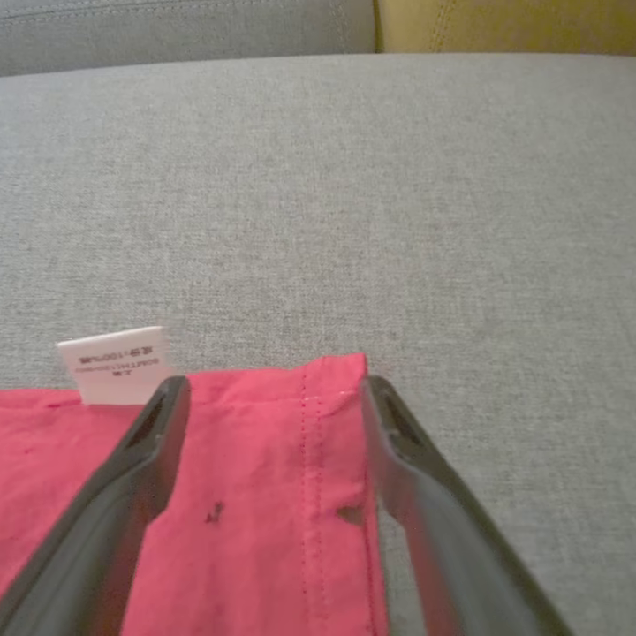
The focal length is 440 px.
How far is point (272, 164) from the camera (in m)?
0.187
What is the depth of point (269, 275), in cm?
16.1
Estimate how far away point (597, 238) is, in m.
0.166
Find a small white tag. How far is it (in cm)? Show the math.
Location: (117, 367)
Endpoints: (73, 378), (166, 361)
Apparent size = √((166 − 73)² + (378 − 361)²) = 95 px
True size ≈ 2.9 cm
Depth = focal length × true size / apparent size = 440 × 2.9 / 95 = 13.4 cm
